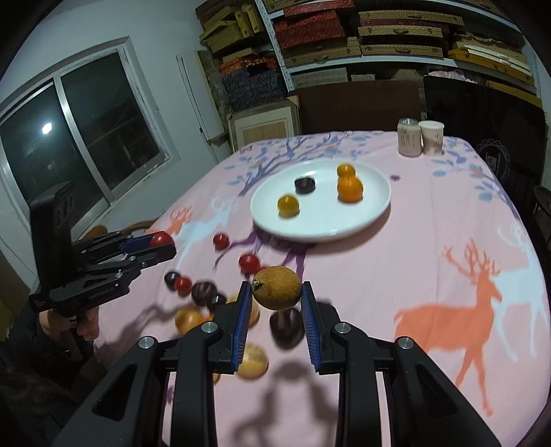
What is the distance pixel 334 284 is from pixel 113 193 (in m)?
1.459

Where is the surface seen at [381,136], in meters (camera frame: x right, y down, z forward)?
(0.331, -0.311, 0.562)

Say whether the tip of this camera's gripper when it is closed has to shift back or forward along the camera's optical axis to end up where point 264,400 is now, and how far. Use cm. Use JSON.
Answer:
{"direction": "forward", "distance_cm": 4.0}

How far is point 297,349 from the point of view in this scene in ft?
0.681

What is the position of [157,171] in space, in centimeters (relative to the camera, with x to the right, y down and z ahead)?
(-85.0, -44.4, 128.3)

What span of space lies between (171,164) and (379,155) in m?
1.412

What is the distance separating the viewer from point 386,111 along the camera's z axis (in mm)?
1039

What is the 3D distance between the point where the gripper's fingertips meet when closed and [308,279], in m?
0.154

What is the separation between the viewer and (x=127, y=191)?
114.8 cm

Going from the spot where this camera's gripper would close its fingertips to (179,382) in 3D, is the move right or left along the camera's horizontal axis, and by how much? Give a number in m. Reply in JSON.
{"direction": "left", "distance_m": 0.029}

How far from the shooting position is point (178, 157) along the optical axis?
139.6cm

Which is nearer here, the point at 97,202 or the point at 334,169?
the point at 334,169

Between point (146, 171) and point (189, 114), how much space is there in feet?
1.809

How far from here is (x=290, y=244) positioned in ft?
1.099

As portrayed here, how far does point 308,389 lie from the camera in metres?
0.169

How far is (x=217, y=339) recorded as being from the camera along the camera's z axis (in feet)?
0.230

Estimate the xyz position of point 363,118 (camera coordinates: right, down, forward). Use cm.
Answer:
(56.1, -75.1, 114.6)

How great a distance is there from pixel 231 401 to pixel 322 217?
305 millimetres

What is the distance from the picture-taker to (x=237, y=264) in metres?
0.335

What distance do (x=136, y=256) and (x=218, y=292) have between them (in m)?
0.151

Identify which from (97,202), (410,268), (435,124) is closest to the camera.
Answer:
(410,268)

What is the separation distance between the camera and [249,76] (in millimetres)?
1358

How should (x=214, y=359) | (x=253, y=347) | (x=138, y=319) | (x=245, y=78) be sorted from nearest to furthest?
(x=214, y=359)
(x=253, y=347)
(x=138, y=319)
(x=245, y=78)

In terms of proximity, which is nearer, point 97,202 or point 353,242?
point 353,242

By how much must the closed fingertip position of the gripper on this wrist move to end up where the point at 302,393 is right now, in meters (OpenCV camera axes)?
(0.024, 0.122, 0.037)

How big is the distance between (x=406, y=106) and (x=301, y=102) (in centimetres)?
71.3

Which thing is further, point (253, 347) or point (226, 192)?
point (226, 192)
